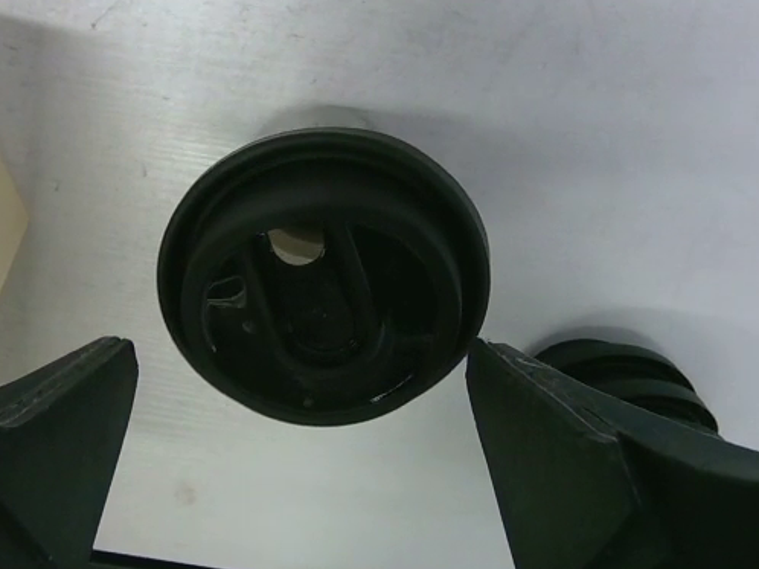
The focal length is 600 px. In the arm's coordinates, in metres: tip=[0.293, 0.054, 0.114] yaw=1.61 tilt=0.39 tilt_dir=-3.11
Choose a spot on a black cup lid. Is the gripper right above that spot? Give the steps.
Black cup lid: pixel (323, 275)
Where the gripper would land: (290, 311)
Offset right in the image ≈ 0.008 m
Offset up in the image ≈ 0.010 m
Image right, in the arm's axes = (cos(yaw), sin(yaw)) = (cos(1.61), sin(1.61)) = (-0.039, 0.999)
Image up, in the arm's axes = (-sin(yaw), cos(yaw)) = (-0.999, -0.039)
Move = offset right × image right + offset up × image up = 0.008 × (-0.039, 0.999) + 0.010 × (-0.999, -0.039) = (-0.010, 0.008) m
Target = tip + move = (0.293, 0.054) + (-0.010, 0.008) = (0.283, 0.062) m
Length of the move = √((-0.010)² + 0.008²) = 0.013 m
Lined up (within 0.02 m)? 0.013 < 0.02, so yes
